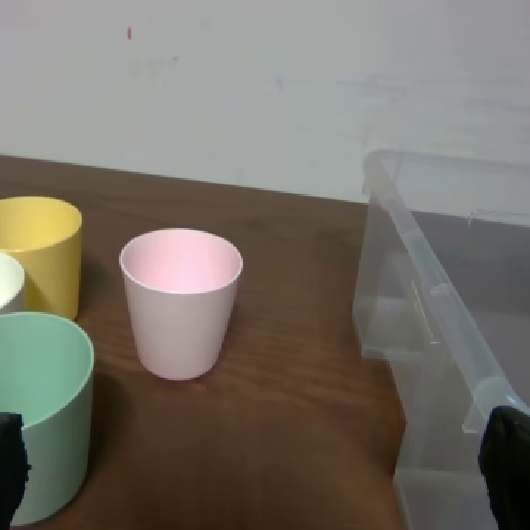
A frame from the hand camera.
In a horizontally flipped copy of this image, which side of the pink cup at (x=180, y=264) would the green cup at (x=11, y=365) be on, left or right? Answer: right
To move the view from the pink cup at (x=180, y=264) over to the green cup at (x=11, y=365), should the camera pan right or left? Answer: left
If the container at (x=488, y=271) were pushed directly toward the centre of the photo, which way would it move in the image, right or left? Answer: left
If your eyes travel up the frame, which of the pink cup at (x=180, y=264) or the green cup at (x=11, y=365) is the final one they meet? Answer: the pink cup
